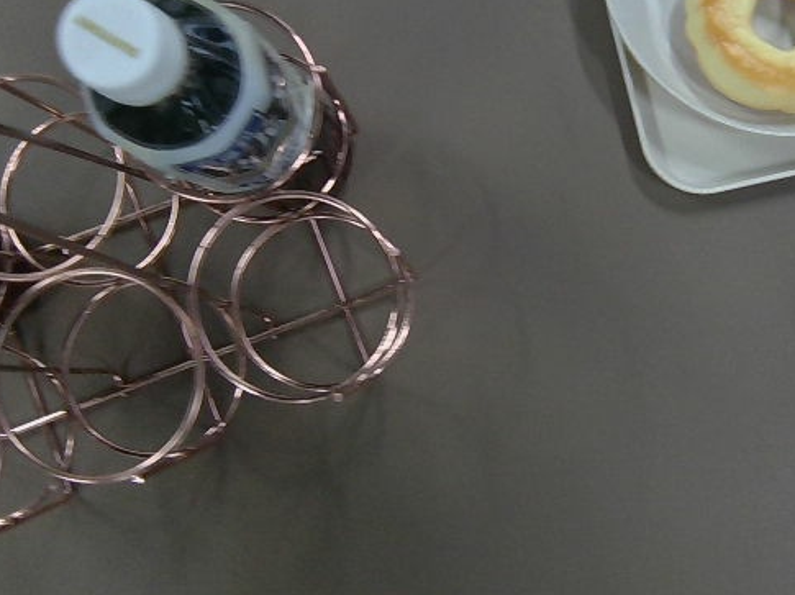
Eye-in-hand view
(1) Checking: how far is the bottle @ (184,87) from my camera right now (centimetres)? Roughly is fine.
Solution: 24 cm.
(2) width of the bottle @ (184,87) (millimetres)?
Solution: 58 mm.
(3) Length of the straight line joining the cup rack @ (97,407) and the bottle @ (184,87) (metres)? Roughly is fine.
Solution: 0.26 m.
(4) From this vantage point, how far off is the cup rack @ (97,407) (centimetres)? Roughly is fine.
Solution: 42 cm.
